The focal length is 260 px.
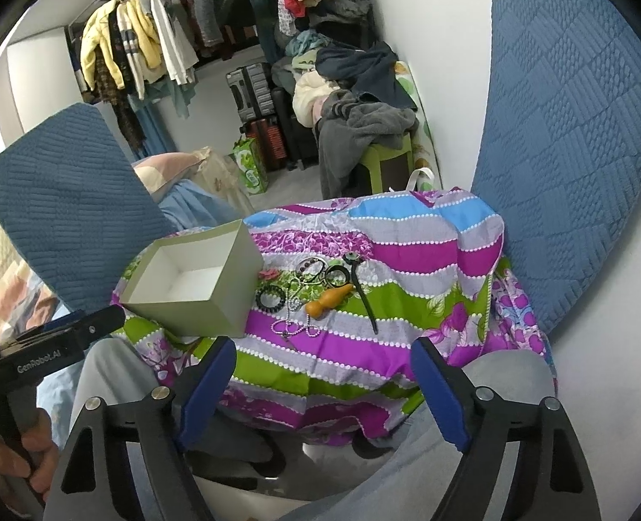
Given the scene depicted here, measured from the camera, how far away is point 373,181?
2.887 ft

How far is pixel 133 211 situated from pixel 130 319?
0.900ft

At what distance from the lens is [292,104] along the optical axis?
57.46 inches

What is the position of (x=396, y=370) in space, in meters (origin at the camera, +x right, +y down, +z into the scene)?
(0.101, 0.147, 0.317)

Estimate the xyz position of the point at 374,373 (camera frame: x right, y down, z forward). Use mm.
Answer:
(73, 152, 326)

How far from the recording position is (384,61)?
0.887m

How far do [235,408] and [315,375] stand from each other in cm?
19.4

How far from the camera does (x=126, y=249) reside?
0.461m

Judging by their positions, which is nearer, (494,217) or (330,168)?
(494,217)

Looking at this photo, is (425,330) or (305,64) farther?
(305,64)

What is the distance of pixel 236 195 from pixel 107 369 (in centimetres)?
89.5

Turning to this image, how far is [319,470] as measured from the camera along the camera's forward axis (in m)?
0.528

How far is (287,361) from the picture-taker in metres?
0.354

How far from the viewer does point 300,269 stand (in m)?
0.484

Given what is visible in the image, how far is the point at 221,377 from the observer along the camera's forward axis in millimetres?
96

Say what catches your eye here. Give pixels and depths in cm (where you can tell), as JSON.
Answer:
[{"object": "dark hair stick", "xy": [366, 298], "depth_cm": 41.2}, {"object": "beaded chain", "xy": [292, 331]}, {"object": "black coiled band", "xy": [272, 299]}]

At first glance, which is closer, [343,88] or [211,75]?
[343,88]

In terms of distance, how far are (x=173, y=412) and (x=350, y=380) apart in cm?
30.5
